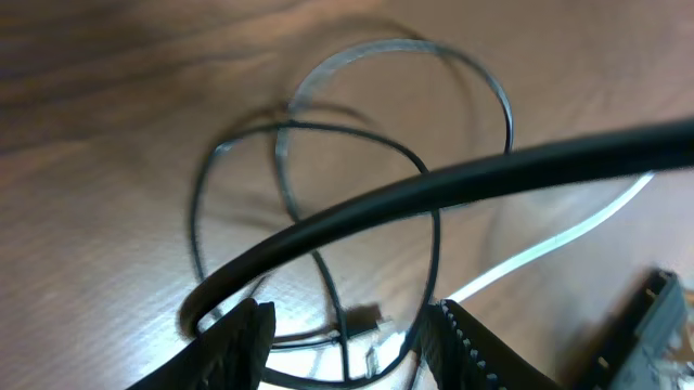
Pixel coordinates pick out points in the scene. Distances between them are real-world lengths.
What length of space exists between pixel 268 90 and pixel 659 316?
0.459m

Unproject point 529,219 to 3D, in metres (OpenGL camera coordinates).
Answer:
(0.160, -0.021, -0.311)

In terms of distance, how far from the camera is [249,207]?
7.97 inches

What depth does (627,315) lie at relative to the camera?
0.381 metres

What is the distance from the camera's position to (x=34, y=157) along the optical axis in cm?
15.9

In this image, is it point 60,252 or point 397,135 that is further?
point 397,135

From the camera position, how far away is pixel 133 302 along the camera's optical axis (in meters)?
0.178

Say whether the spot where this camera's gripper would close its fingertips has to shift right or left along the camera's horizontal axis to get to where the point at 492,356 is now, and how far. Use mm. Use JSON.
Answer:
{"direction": "right", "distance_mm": 27}

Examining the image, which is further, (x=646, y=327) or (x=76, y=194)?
(x=646, y=327)

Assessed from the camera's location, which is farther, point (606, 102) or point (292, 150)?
point (606, 102)

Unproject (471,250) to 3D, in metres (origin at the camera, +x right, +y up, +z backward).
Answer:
(0.097, -0.044, -0.280)

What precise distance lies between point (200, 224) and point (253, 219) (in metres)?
0.029

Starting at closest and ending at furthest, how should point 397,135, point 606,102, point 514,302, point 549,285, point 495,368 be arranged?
point 495,368
point 397,135
point 514,302
point 549,285
point 606,102

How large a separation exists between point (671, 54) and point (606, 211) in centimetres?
22.5

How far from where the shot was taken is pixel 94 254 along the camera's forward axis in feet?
0.557

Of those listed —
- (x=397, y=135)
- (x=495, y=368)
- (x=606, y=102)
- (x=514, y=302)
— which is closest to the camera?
(x=495, y=368)

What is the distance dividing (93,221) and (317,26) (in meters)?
0.164

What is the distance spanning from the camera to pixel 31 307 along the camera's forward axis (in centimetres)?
16.0

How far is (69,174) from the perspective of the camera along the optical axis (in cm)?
16.5

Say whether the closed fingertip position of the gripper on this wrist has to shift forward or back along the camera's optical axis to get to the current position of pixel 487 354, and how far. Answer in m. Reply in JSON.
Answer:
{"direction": "back", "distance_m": 0.030}

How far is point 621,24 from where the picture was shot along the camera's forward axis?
0.369m

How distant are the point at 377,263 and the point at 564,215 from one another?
0.209m

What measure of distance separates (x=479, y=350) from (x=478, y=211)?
230 mm

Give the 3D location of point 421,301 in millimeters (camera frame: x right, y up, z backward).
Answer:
(53, -78, -260)

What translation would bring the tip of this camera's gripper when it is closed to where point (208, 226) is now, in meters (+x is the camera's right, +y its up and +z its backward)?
(-0.076, 0.016, -0.098)

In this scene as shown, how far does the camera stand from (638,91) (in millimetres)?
388

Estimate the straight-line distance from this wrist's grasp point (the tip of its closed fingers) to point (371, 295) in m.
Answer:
0.150
